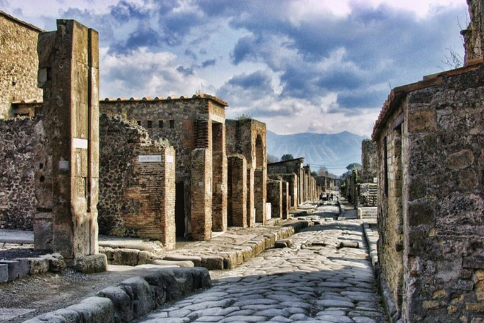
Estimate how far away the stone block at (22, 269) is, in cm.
753.1
